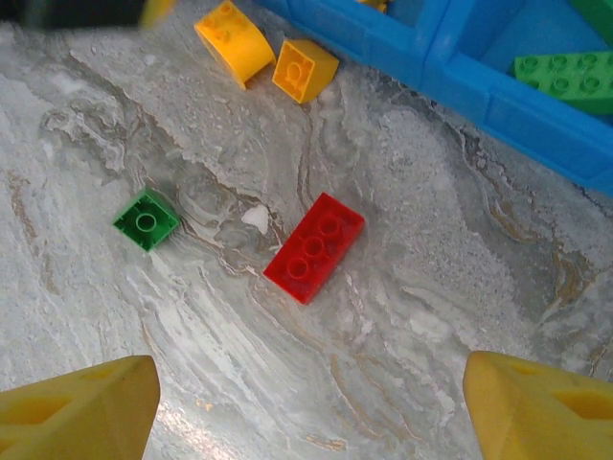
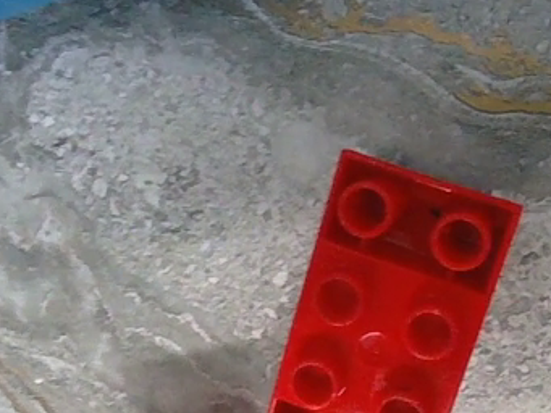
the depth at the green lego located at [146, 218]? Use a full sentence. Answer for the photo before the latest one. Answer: The camera sees the green lego located at [146, 218] at a depth of 10 in.
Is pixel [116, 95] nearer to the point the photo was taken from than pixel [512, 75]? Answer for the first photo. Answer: no
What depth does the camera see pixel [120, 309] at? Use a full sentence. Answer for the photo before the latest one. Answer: Pixel [120, 309] lies at roughly 10 in from the camera.
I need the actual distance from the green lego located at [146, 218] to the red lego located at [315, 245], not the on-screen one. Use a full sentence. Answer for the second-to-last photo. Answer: The vector from the green lego located at [146, 218] to the red lego located at [315, 245] has a length of 5 in.
